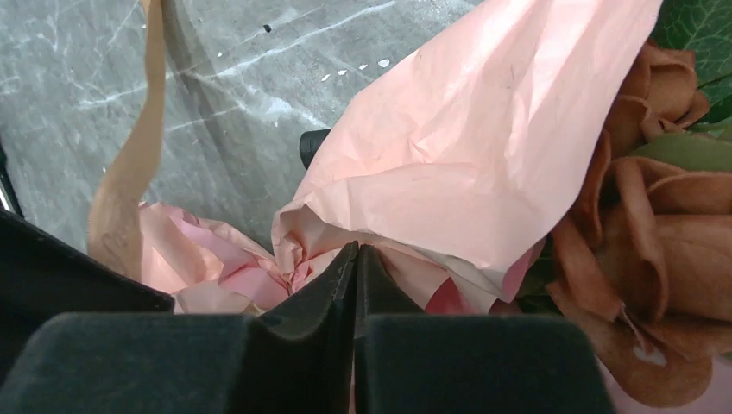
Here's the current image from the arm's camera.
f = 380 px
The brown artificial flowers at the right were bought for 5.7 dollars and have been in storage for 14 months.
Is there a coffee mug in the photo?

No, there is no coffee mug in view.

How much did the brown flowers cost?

The brown flowers cost 5.7 dollars.

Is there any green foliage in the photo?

Yes, near the right edge.

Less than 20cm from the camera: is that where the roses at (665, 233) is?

yes

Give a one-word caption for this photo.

Bouquet

